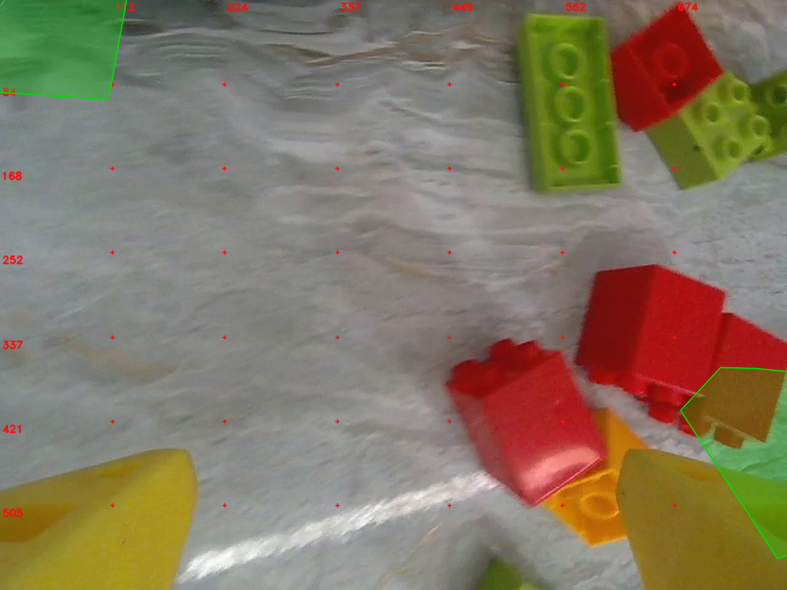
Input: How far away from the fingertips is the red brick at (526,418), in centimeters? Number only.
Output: 6.5
